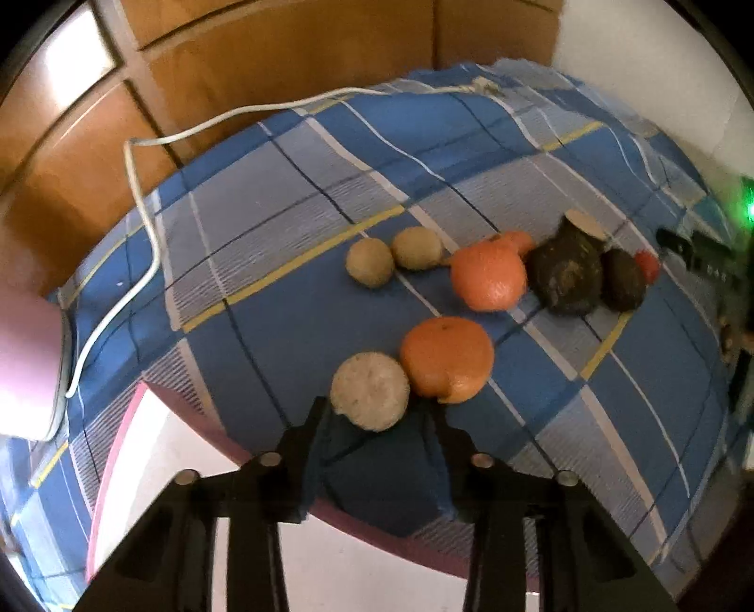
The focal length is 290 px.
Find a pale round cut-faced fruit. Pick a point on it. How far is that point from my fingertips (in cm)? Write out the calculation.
Where the fingertips would meet: pixel (374, 401), depth ≈ 13.1 cm
Pale round cut-faced fruit: pixel (369, 392), depth ≈ 10.8 cm
Ahead = object depth - fingertip depth = 10.8 - 13.1 = -2.3 cm
Right of the fingertips ≈ -0.2 cm
Down from the fingertips ≈ -1.0 cm
Straight-line distance = √(ahead² + right² + down²) = √((-2.3)² + (-0.2)² + (-1.0)²) = 2.5 cm
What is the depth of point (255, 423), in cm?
12.9
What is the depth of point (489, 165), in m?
0.193
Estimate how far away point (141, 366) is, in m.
0.143
